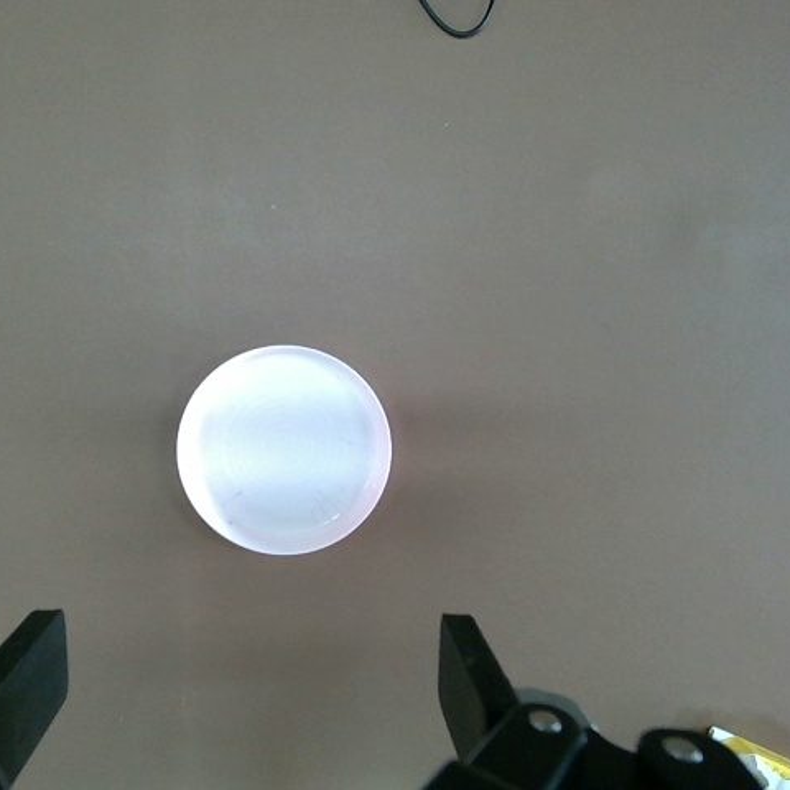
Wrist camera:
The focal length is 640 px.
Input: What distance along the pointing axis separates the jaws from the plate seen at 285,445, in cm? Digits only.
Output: 39
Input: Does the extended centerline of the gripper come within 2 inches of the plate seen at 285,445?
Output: Yes.
